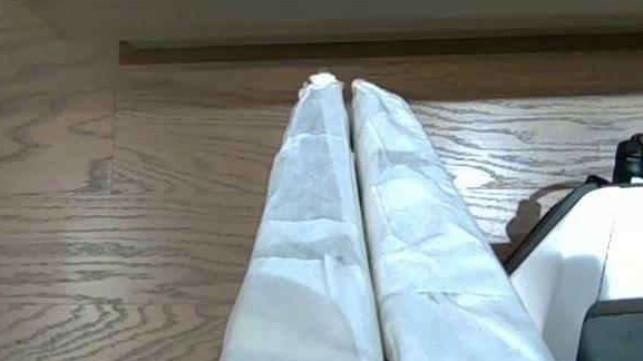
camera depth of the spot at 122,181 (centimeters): 87.4
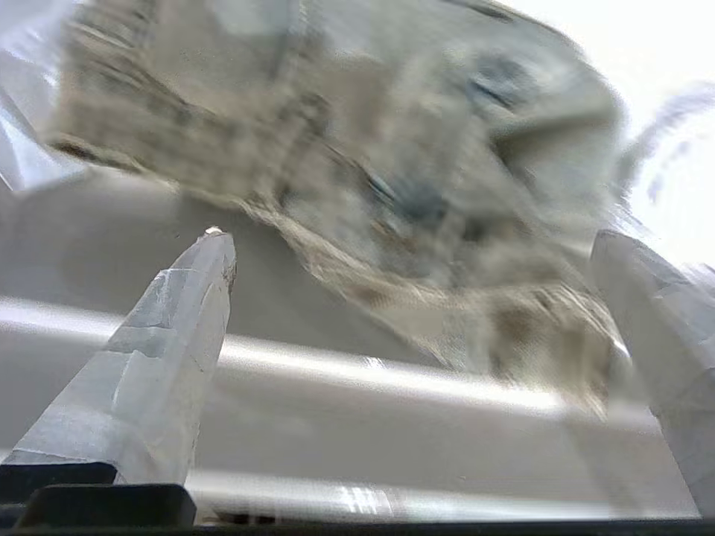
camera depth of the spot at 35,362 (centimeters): 19.4
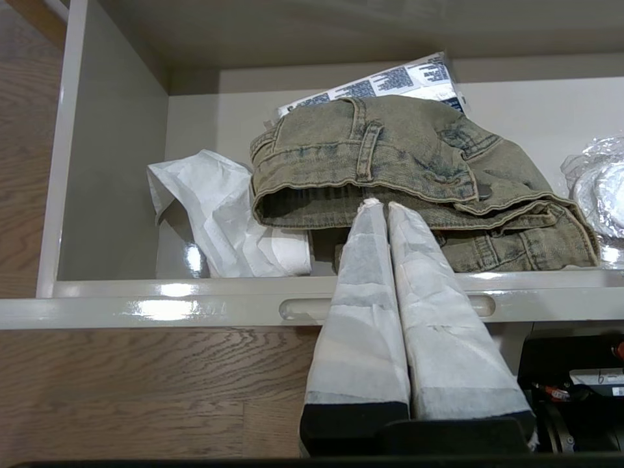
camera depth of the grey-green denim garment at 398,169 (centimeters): 31.4
